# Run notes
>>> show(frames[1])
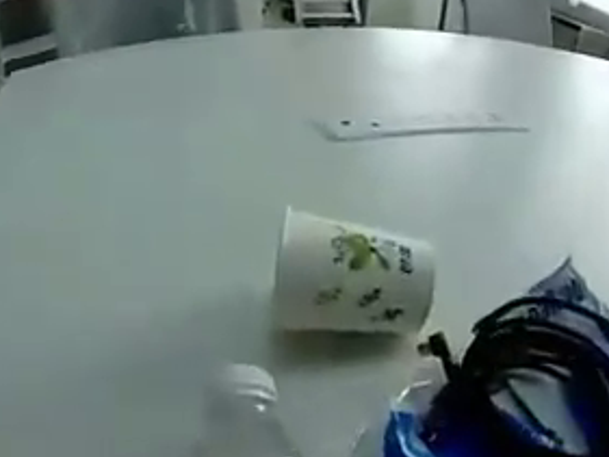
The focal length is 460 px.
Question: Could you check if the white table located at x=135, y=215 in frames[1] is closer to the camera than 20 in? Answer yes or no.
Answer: yes

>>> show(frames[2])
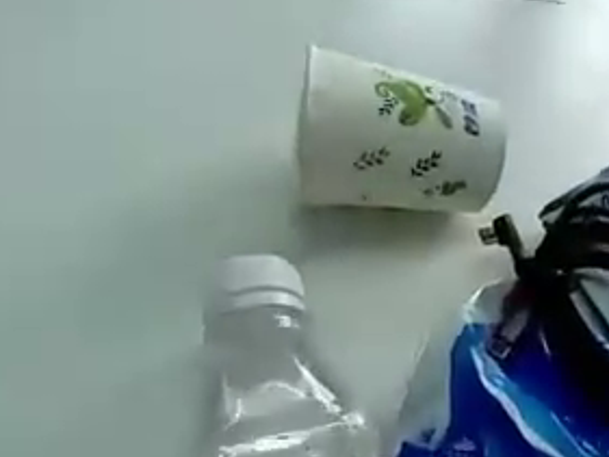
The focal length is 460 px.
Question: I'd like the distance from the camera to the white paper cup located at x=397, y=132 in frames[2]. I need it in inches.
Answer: 6.3 in

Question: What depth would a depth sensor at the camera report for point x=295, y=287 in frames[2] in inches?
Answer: 5.0 in

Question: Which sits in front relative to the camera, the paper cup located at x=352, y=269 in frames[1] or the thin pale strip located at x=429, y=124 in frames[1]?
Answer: the paper cup

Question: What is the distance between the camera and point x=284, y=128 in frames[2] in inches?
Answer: 9.3 in

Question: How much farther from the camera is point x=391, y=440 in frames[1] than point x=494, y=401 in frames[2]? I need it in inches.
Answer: 1.9 in

